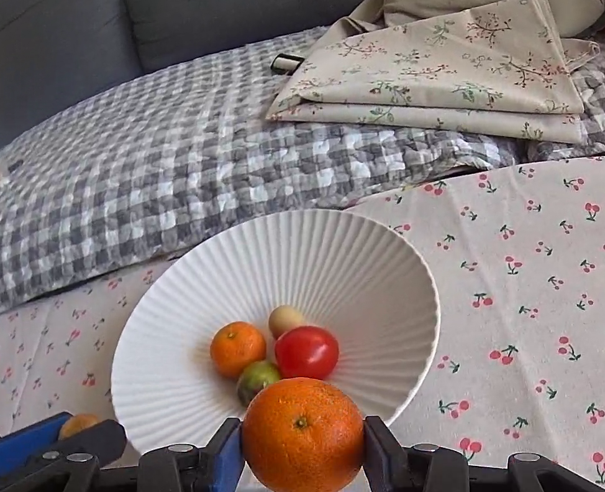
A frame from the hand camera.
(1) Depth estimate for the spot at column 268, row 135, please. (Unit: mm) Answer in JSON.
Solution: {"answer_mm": 446}
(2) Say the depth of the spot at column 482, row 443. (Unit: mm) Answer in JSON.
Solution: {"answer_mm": 221}
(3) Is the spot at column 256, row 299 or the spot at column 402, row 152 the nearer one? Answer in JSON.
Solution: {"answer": "spot at column 256, row 299"}
